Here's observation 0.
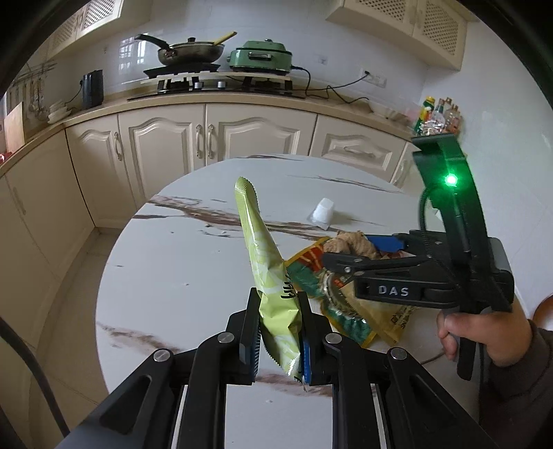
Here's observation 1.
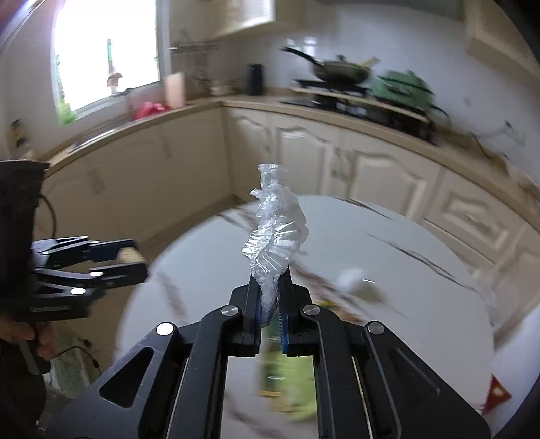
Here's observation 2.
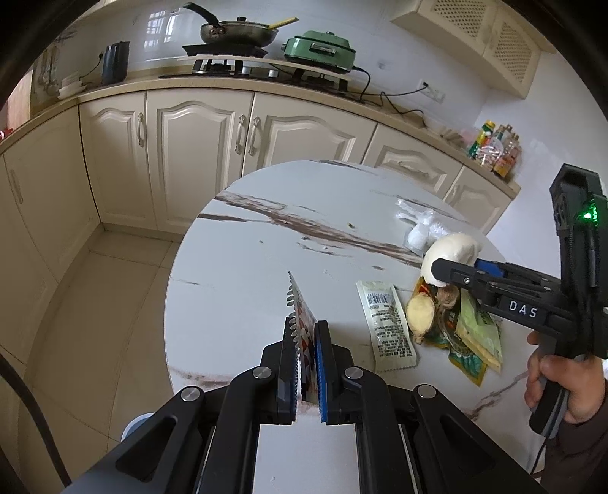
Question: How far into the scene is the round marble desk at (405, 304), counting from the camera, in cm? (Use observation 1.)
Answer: approx. 22.2cm

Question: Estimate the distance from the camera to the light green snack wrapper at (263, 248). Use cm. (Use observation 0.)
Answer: approx. 10.3cm

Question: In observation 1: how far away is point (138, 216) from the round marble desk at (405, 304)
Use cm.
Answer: approx. 125.7cm

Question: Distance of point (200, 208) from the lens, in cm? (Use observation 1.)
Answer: approx. 137.3cm

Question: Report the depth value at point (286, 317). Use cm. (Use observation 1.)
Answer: approx. 7.4cm

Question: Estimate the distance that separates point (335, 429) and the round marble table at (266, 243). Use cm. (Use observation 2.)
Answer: approx. 16.7cm

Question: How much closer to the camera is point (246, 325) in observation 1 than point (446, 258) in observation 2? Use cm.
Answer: 11.4cm

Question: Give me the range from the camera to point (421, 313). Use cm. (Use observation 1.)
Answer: approx. 20.5cm

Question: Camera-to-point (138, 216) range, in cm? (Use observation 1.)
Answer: approx. 104.9cm

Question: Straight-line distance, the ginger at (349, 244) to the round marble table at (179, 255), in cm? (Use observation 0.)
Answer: approx. 20.0cm

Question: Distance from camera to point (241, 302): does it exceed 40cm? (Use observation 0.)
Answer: nope

